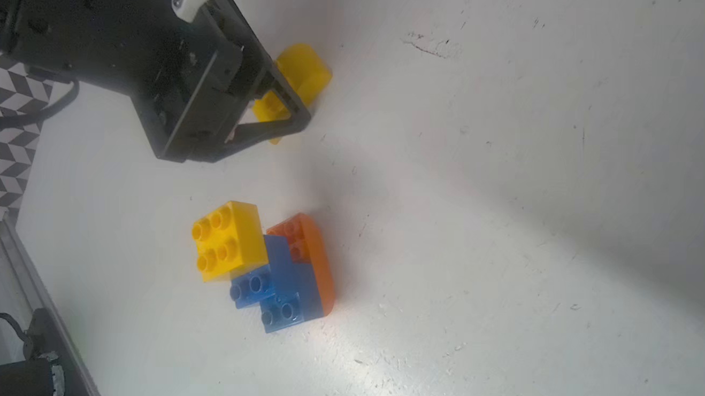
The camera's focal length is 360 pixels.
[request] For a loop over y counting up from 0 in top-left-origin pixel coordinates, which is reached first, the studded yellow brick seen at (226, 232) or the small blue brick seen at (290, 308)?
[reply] The studded yellow brick.
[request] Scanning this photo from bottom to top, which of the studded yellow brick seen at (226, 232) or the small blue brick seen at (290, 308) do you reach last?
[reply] The studded yellow brick.
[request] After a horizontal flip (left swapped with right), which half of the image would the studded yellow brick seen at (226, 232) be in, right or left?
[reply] Right.
